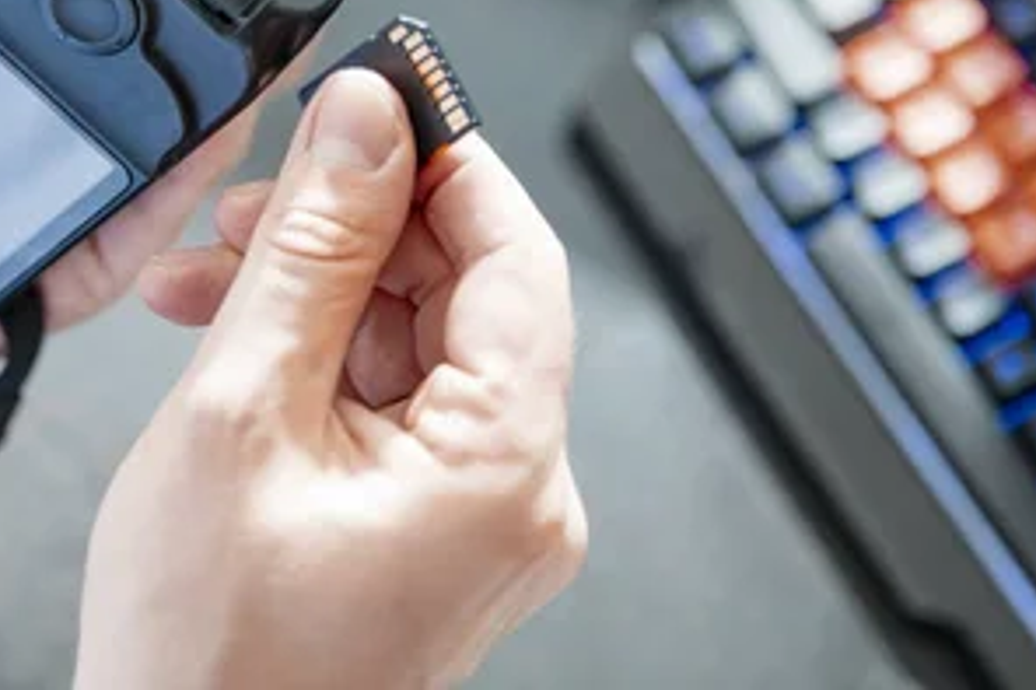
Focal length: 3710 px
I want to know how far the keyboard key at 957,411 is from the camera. 32.4 in
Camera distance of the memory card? 27.7 in
